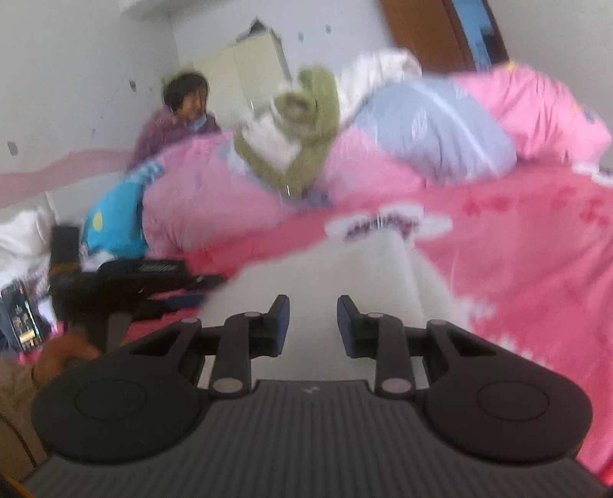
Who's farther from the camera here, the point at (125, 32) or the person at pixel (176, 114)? point at (125, 32)
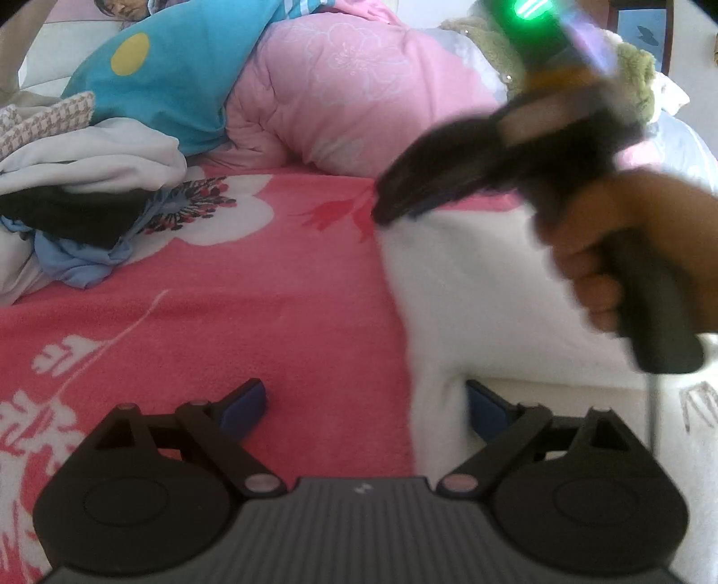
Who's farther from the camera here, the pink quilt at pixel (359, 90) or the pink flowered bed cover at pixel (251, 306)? pink quilt
